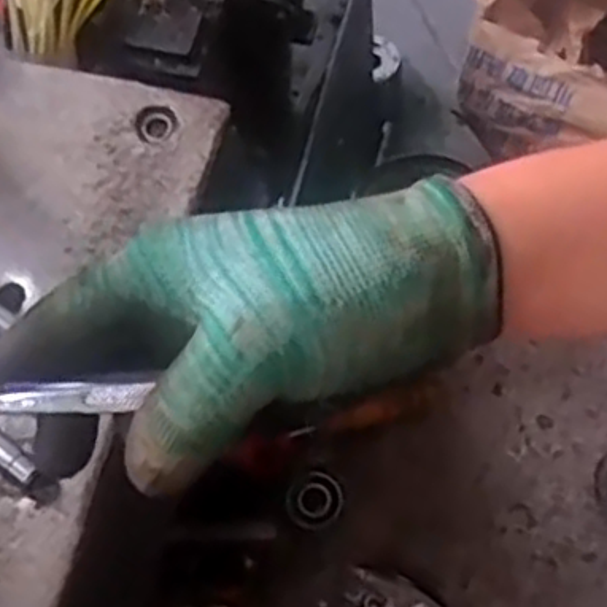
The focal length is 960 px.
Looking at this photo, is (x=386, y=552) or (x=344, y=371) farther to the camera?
(x=386, y=552)

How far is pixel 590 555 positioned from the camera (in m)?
0.78

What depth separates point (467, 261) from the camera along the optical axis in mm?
300

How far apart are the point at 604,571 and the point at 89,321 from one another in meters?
0.60

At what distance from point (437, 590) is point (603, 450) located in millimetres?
188

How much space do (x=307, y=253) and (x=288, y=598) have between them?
54.4cm

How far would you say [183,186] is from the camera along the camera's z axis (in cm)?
43.6

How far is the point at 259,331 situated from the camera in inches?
10.95

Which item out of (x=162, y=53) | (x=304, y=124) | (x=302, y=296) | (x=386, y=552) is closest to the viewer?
(x=302, y=296)

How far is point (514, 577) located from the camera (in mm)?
780

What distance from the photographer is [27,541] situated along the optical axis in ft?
1.23

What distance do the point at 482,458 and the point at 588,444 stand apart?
0.09 metres

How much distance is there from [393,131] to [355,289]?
27.69 inches

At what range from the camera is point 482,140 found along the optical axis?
88.7 cm

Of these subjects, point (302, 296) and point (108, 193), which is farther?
point (108, 193)

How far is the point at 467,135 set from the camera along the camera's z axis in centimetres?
91.8

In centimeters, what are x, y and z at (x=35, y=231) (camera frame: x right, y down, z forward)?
(-11.7, -3.2, 43.2)

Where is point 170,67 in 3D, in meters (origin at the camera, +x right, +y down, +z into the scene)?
(-0.078, -0.140, 0.580)

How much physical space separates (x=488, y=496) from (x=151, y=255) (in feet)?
1.86

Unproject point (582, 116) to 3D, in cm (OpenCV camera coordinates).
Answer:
(24.0, -16.0, 81.1)

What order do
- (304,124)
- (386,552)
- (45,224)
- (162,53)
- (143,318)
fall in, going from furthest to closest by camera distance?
(386,552)
(304,124)
(162,53)
(45,224)
(143,318)

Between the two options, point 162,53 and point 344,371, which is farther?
point 162,53

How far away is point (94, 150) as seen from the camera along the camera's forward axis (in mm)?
448
